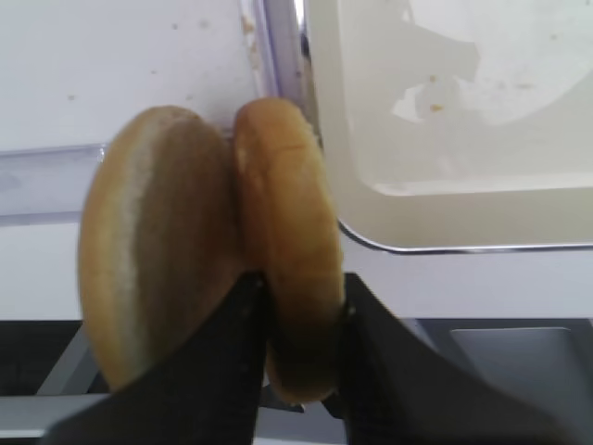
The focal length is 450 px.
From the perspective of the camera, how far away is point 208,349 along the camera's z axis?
0.079m

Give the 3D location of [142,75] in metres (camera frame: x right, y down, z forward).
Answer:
(-0.057, -0.046, 0.167)

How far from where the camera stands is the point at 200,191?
0.135 metres

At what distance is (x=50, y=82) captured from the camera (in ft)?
0.564

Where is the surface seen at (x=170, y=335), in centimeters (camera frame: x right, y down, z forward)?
(-3.1, 3.3, 11.1)

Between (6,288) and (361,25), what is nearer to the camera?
(361,25)

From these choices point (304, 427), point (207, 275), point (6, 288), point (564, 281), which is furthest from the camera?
point (304, 427)

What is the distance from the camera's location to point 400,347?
80mm

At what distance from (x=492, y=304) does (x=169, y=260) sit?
0.156m

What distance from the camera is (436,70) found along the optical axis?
0.155 meters

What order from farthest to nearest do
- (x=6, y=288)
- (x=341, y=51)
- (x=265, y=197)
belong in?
(x=6, y=288)
(x=341, y=51)
(x=265, y=197)

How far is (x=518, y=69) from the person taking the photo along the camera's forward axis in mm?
152

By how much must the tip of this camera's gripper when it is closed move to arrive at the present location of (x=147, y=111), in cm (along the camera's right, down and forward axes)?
(-4.2, -5.3, 0.4)

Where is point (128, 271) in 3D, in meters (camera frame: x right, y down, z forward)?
(-0.037, 0.015, 0.099)

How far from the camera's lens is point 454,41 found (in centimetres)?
14.9

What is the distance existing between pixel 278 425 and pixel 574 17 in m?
0.288

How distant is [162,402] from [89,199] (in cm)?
5.8

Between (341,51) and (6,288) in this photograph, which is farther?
(6,288)

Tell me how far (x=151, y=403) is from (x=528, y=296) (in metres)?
0.187

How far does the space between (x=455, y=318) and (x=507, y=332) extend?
263 millimetres

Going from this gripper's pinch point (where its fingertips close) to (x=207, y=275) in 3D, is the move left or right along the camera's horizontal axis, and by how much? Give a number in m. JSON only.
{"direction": "left", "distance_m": 0.028}

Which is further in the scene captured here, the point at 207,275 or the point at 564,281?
the point at 564,281

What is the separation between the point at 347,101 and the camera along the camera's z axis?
16.3cm

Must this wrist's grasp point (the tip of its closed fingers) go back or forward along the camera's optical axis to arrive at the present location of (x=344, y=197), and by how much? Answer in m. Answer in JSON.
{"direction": "forward", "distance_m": 0.053}

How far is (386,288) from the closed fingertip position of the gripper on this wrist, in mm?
98

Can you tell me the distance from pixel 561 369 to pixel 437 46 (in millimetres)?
387

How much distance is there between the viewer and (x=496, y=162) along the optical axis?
0.557 ft
